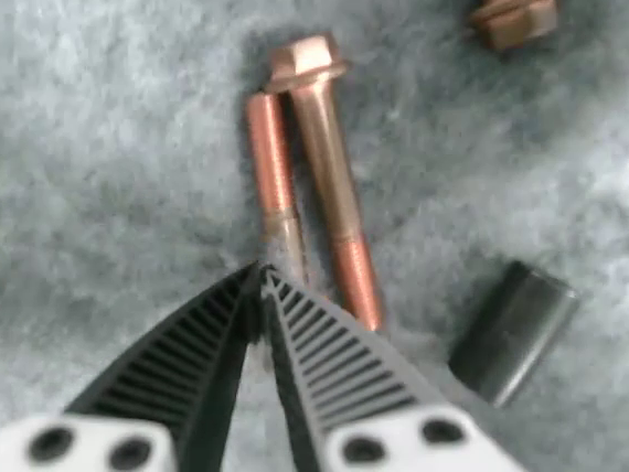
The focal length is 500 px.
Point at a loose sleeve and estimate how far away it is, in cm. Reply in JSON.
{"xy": [514, 328], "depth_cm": 12.4}
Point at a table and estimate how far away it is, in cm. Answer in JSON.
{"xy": [54, 163], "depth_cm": 12.2}
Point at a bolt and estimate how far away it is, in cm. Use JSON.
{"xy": [269, 157], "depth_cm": 11.9}
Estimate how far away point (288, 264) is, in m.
0.124
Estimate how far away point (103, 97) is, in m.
0.120
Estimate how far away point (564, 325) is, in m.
0.122
